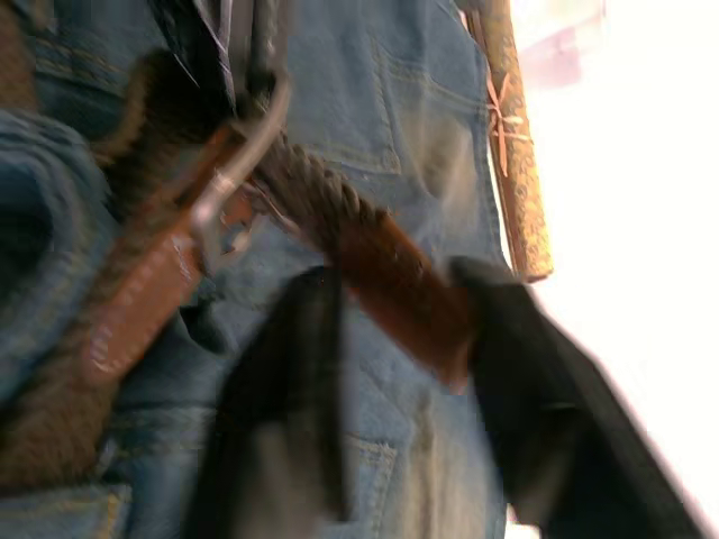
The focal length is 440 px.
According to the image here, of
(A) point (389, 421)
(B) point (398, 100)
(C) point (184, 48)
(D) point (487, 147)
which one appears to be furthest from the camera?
(D) point (487, 147)

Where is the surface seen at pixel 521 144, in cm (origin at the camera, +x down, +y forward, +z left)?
(-13.5, 51.8, -19.1)

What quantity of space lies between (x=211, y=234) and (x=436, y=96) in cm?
31.2

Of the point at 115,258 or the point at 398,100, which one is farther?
the point at 398,100

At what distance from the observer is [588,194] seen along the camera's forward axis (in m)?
0.569

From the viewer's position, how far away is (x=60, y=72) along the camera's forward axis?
118mm

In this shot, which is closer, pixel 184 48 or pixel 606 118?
pixel 184 48

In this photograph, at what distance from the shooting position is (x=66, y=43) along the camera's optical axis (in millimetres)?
120

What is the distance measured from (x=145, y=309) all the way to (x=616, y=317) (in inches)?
23.07

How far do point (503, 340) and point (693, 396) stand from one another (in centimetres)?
57.7

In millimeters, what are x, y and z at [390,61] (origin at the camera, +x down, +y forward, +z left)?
(-136, 304, -22)

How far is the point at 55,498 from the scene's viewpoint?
9.1cm

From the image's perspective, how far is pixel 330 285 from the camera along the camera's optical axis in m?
0.093

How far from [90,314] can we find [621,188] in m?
0.610

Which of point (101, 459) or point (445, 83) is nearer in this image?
point (101, 459)

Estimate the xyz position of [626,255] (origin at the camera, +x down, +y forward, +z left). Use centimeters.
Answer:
(-0.5, 54.4, -33.1)

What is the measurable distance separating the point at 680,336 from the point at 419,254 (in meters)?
0.562

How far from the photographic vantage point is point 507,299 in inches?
3.13

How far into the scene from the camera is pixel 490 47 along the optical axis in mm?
505

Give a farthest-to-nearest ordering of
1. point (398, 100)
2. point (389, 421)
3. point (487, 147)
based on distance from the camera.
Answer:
point (487, 147) → point (398, 100) → point (389, 421)

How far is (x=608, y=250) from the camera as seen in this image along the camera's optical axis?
1.817ft

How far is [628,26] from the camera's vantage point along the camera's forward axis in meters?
0.507
